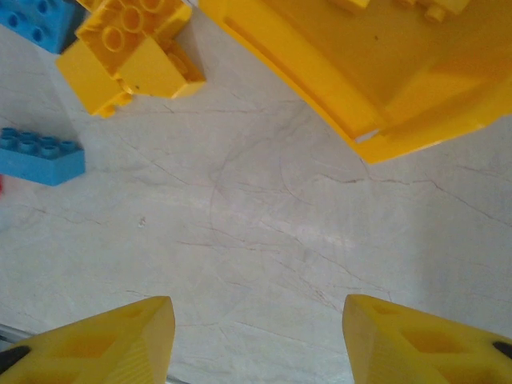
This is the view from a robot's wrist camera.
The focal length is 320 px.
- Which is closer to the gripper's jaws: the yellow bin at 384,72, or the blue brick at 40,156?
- the yellow bin
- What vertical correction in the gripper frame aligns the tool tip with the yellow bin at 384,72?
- up: 5.6 cm
